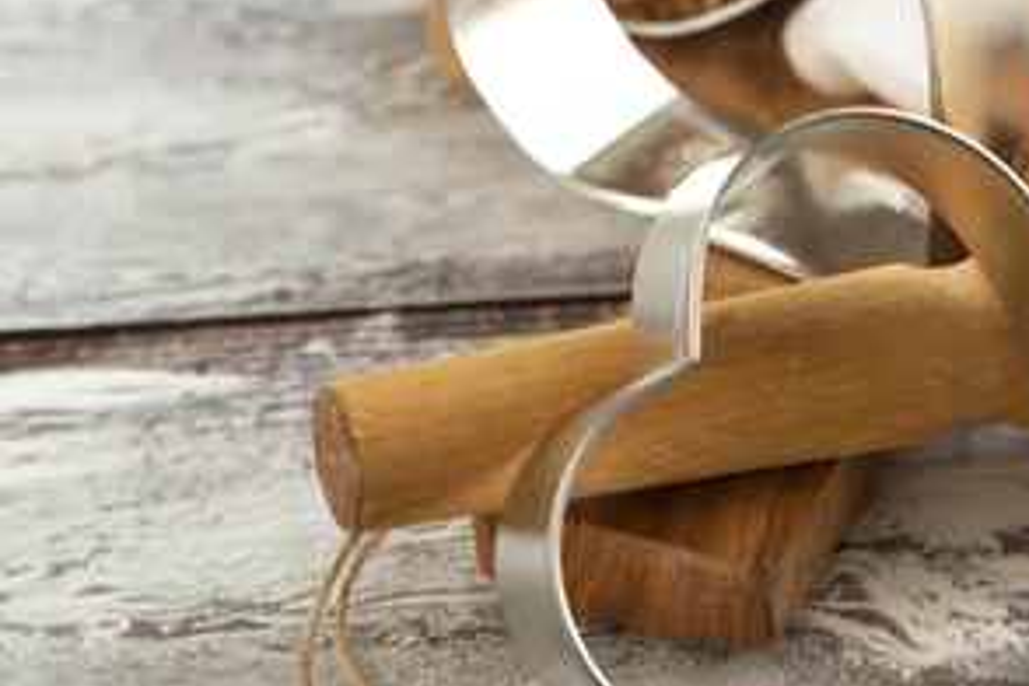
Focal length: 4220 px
The Euclidean distance from the wooden handle at (687, 421) to the point at (390, 197) measures 97 mm.
The vector from the point at (194, 414) to the point at (246, 71) has a length of 79 mm.
In this photo, of the point at (390, 197) and the wooden handle at (687, 421), the one closer to the camera is the wooden handle at (687, 421).
The distance from the camera to the point at (194, 414) is 560 mm.
The point at (246, 71) appears at a camera distance of 627 mm.
From the viewpoint of this photo, the point at (831, 236) is 563 mm away.
